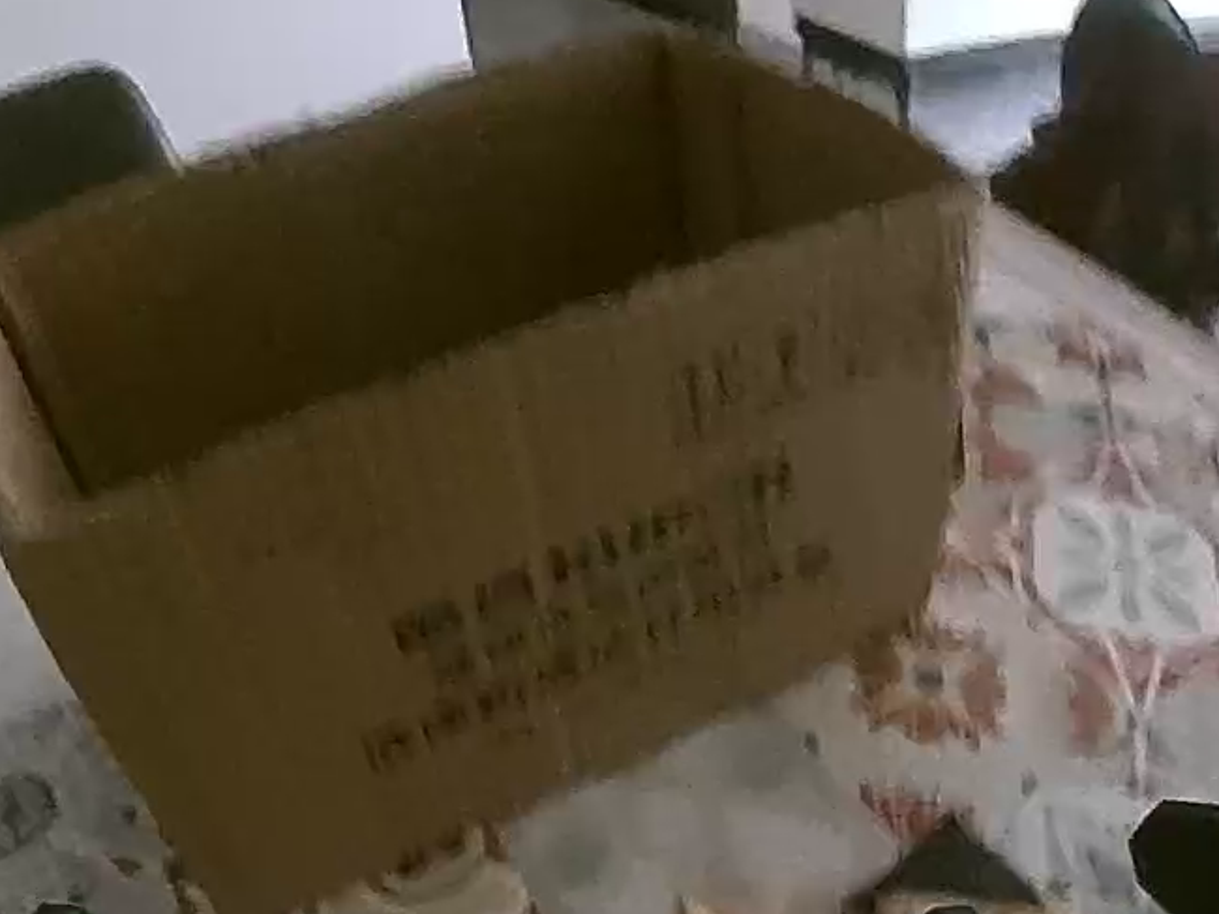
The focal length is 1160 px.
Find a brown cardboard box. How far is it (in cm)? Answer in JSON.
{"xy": [428, 451], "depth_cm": 21.9}
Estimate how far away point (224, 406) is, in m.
0.35
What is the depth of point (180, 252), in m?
0.31
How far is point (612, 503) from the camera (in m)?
0.25
